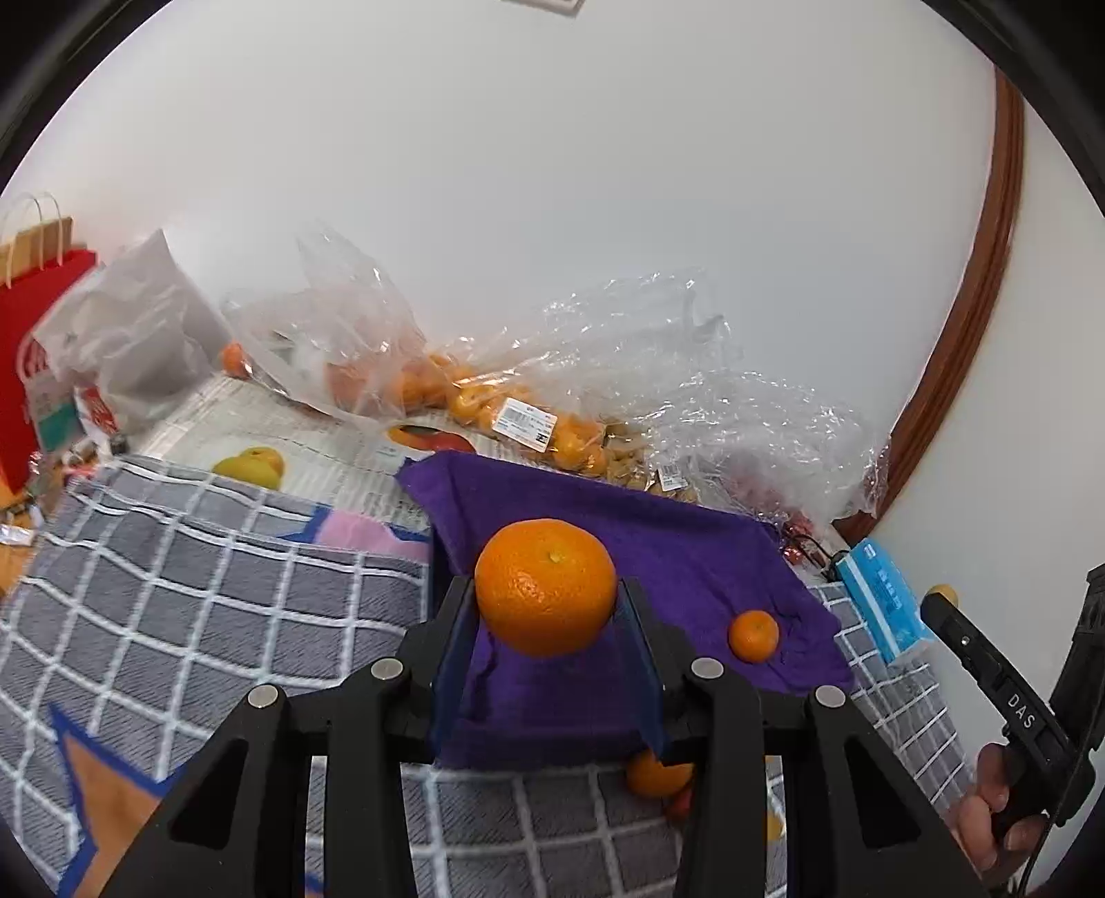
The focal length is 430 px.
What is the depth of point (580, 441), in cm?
40.7
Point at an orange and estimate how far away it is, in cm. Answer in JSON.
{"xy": [546, 581], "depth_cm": 10.6}
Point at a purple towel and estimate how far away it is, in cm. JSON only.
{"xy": [704, 566], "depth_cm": 35.9}
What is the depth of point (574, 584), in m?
0.108
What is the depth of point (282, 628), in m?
0.180
